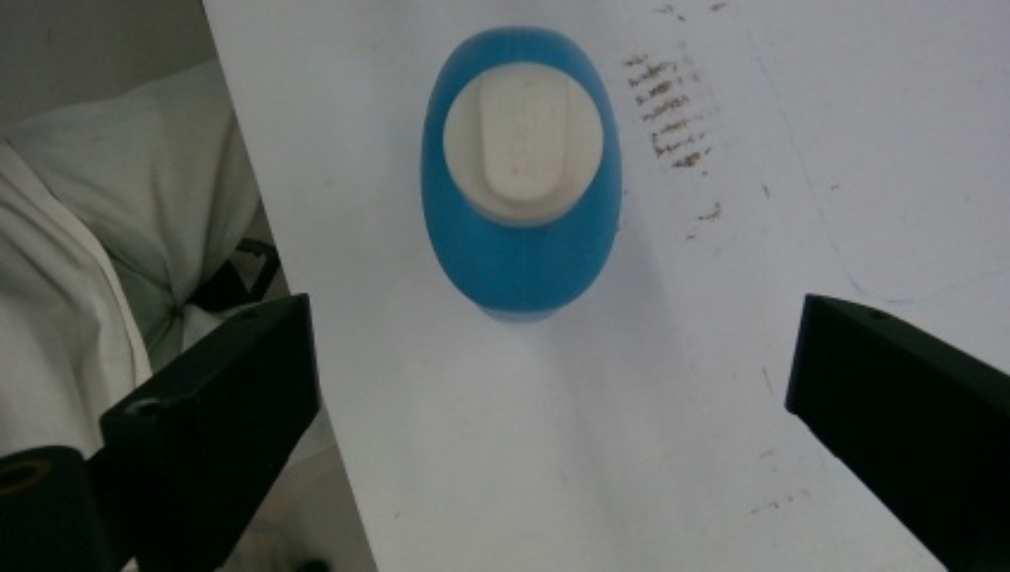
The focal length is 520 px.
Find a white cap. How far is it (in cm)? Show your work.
Location: (525, 127)
Endpoints: (466, 85), (578, 197)
Apparent size = √((578 - 466)² + (197 - 85)²) = 158 px
Real size ≈ 3.2 cm
Depth = focal length × real size / apparent size = 520 × 3.2 / 158 = 10.5 cm
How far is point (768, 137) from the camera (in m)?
0.30
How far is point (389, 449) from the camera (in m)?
0.29
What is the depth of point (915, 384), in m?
0.07
